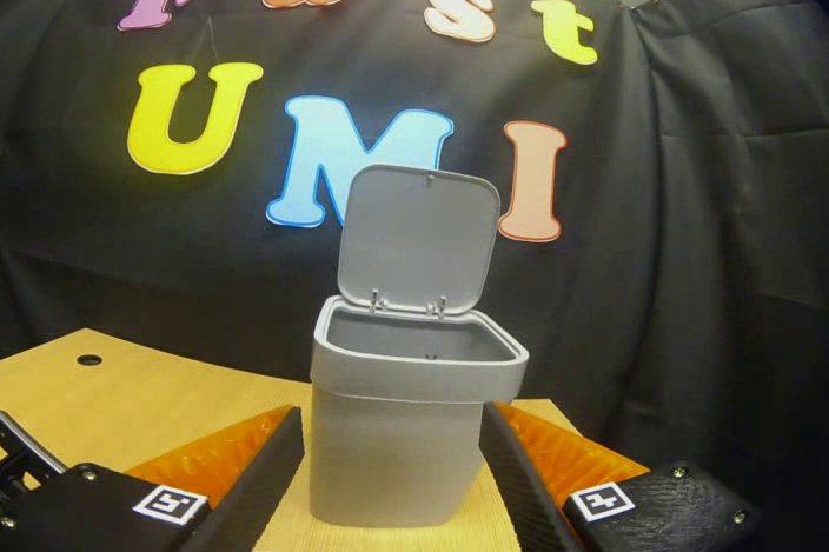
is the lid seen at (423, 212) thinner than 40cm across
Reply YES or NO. YES
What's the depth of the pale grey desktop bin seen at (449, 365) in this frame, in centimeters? 27.4cm.
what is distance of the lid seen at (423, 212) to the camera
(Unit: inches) It's about 18.2in away.
